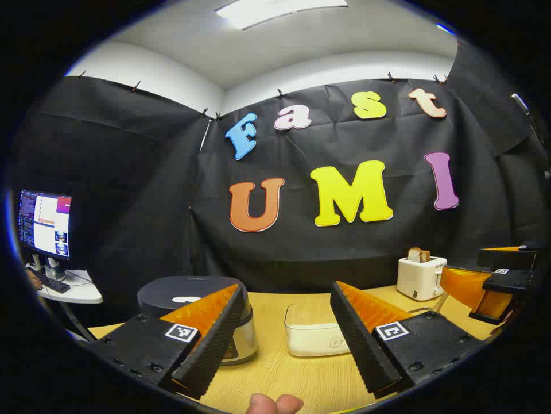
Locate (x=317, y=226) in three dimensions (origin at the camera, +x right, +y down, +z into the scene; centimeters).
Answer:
(17.3, 9.0, 73.0)

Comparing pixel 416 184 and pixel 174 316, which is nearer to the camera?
pixel 174 316

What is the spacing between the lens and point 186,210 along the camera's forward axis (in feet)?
3.24

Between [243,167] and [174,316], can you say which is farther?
[243,167]

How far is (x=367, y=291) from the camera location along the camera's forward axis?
0.59 m

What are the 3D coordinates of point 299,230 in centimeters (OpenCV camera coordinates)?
(10.2, 11.1, 75.6)

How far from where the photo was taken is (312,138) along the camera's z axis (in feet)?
2.66

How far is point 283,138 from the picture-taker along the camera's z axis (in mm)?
896

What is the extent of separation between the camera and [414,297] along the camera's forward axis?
1.279 ft

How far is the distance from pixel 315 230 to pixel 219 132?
3.208 ft

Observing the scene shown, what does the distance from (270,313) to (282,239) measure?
14.22 inches

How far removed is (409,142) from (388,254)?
1.792ft

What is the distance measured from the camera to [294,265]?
72.2 centimetres

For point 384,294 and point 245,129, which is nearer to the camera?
point 384,294

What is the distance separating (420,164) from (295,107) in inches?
29.18

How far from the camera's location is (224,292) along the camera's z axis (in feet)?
0.45

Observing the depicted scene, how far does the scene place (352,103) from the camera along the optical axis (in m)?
0.74
